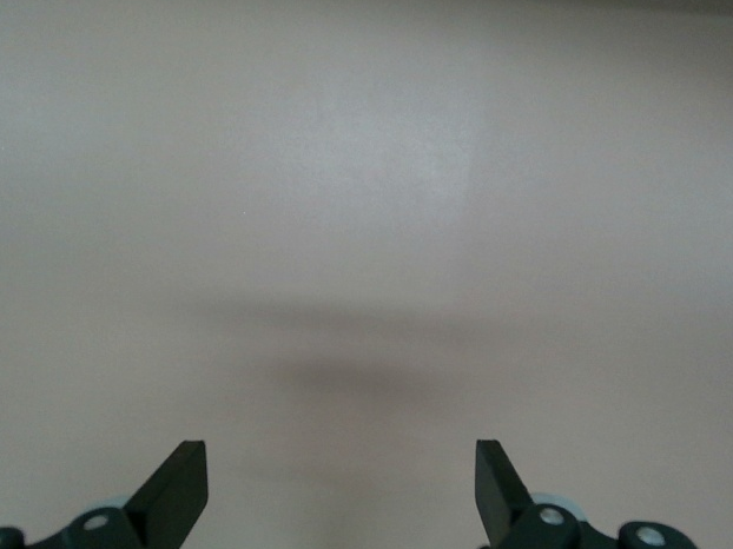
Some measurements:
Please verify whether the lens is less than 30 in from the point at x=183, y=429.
Yes.
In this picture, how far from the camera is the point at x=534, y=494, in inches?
The scene depth at the point at x=534, y=494 is 23.7 in.
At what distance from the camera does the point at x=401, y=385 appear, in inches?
The z-distance from the camera to the point at x=401, y=385 is 23.2 in.
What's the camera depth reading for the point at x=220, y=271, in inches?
Relative to the camera, the point at x=220, y=271 sits at a depth of 22.6 in.
